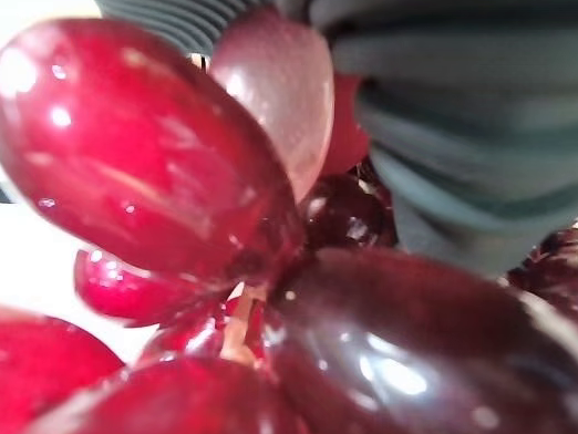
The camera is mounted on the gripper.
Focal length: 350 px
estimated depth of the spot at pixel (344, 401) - 63 mm
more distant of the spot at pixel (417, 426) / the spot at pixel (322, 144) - The spot at pixel (322, 144)
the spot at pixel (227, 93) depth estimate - 75 mm
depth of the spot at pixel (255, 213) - 76 mm
